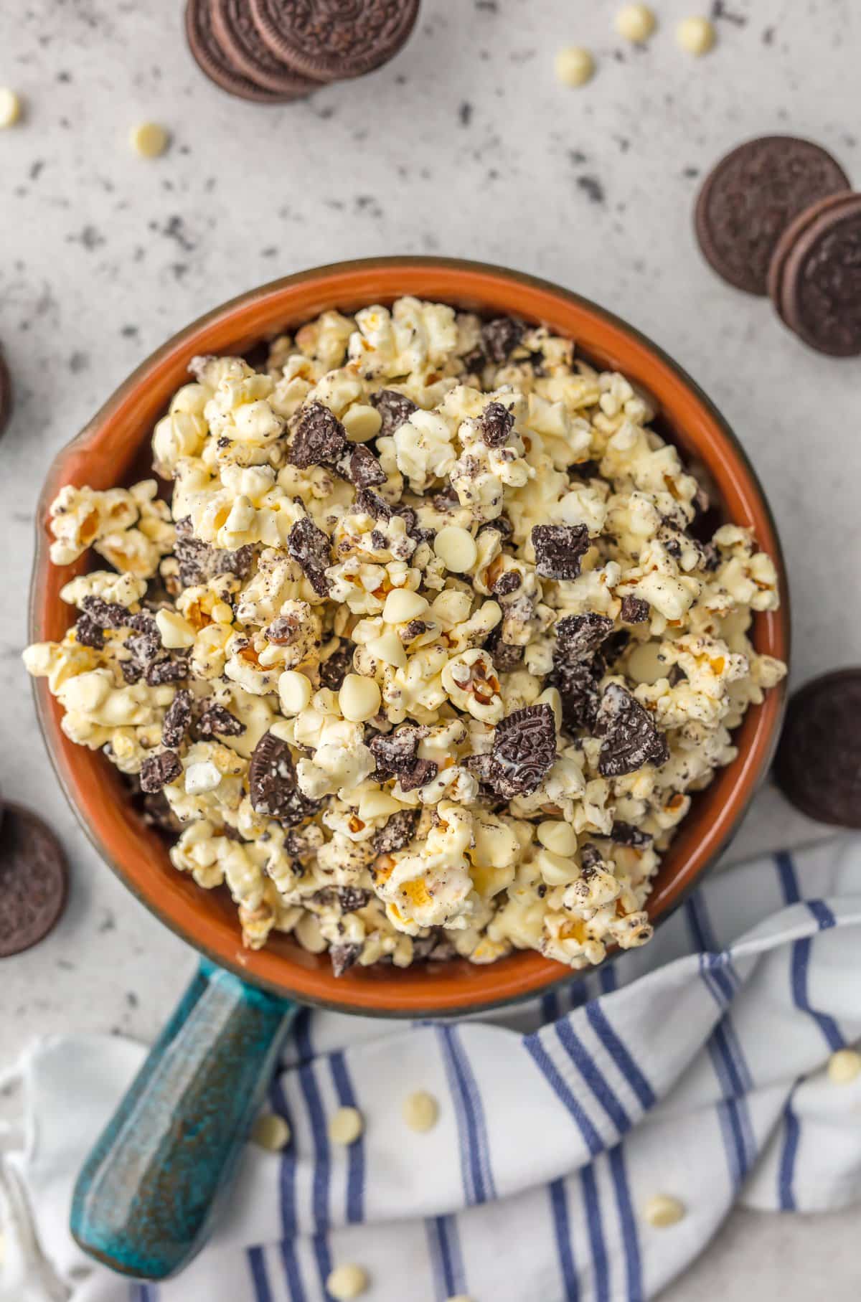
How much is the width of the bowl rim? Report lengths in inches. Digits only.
8.1
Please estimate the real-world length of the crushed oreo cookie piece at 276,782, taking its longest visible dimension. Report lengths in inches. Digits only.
0.9
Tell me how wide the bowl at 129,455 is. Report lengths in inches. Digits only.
8.0
